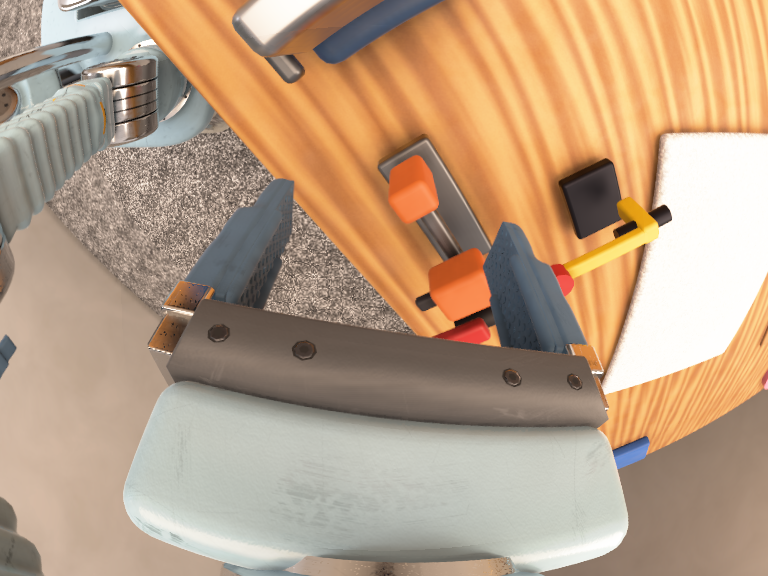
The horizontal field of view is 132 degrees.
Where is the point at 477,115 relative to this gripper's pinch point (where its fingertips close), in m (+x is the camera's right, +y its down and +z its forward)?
(0.074, -0.117, 0.099)

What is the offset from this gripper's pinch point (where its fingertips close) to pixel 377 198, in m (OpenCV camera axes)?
(-0.012, -0.056, 0.158)

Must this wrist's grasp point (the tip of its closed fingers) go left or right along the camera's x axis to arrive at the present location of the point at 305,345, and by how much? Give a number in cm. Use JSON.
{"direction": "left", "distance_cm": 2.0}

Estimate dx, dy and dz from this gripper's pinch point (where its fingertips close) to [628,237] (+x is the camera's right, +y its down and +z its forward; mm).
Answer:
(191, -12, 66)

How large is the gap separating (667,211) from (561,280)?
0.388 ft

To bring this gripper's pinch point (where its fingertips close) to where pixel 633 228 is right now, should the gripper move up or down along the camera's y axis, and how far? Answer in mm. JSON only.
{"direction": "up", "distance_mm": 20}

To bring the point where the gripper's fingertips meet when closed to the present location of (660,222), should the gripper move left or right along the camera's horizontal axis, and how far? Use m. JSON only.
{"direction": "right", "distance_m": 0.225}

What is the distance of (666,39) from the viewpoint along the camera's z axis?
0.167 m

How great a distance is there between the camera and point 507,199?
11.84 inches

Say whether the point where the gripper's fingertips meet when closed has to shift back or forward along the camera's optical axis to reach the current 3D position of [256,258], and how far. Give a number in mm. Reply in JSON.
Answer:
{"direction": "back", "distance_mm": 54}

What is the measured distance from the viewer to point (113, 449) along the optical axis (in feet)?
3.461

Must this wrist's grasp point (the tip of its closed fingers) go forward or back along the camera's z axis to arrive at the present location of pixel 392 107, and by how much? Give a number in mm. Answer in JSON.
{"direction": "forward", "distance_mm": 100}

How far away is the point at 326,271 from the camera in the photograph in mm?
1345

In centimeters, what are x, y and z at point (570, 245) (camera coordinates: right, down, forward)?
(20.7, -4.7, 32.9)

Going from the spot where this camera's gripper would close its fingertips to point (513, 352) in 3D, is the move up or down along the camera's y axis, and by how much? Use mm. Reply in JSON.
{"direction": "down", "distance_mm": 44}

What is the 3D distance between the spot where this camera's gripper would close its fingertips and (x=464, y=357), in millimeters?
94

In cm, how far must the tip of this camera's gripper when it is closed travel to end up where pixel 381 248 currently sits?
19.6

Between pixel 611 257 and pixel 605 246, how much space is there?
0.011m

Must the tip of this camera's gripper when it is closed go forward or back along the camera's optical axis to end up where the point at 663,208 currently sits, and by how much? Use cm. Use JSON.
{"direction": "forward", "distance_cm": 5.5}
